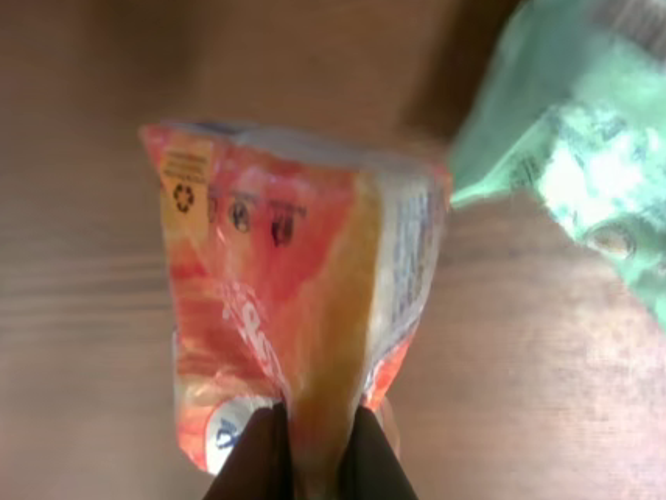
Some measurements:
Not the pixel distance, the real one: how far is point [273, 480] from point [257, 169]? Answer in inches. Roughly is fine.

2 in

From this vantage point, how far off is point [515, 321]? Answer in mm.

208 mm

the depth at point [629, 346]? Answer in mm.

206 mm

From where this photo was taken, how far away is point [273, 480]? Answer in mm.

71 mm

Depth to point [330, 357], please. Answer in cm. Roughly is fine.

8 cm

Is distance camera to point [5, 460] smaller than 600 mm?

yes

